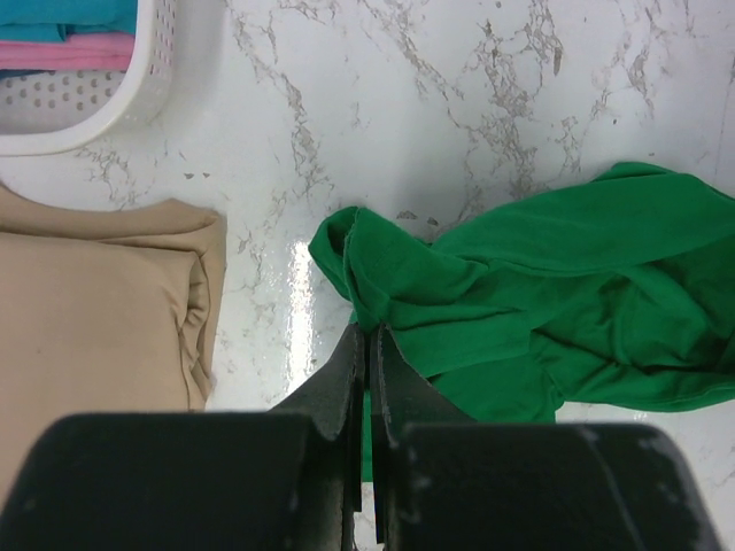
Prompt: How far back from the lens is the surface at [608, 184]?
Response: ~318 millimetres.

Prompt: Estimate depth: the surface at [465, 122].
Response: ~343 millimetres.

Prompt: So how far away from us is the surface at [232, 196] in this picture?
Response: ~349 millimetres.

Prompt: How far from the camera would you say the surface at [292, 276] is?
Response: ~357 millimetres.

